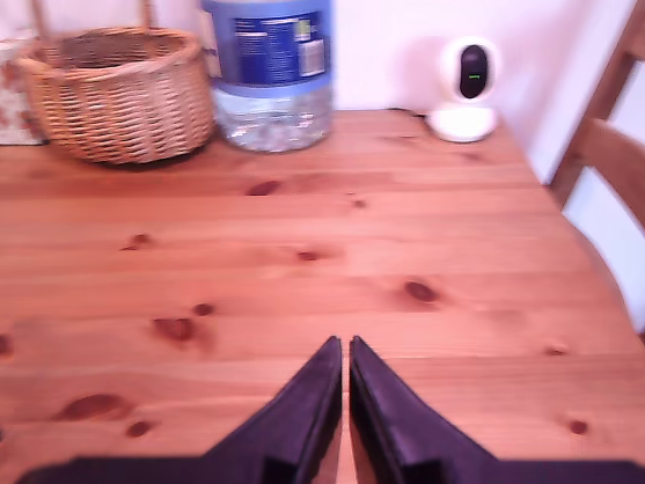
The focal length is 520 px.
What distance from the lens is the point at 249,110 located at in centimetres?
63.7

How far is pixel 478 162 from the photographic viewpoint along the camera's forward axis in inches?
24.79

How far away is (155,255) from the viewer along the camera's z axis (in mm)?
498

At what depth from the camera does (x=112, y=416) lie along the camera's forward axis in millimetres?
355

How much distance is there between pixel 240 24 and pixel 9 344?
1.258 ft

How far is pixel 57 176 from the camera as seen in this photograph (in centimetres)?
63.0

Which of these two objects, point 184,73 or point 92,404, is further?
point 184,73

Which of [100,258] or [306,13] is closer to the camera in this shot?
[100,258]

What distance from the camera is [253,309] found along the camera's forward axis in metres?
0.432

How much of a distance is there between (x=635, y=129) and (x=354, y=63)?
0.418m

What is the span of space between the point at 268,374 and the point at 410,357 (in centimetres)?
10.5

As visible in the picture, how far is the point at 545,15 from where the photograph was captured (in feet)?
2.262

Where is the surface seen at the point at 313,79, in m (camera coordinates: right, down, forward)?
(-0.011, -0.194, 0.625)

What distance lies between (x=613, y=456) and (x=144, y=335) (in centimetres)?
33.6

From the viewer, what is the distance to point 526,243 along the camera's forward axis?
19.47 inches

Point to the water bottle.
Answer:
(266, 48)

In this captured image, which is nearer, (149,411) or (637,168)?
(149,411)

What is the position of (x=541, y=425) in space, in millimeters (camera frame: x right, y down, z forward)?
(141, 118, 336)
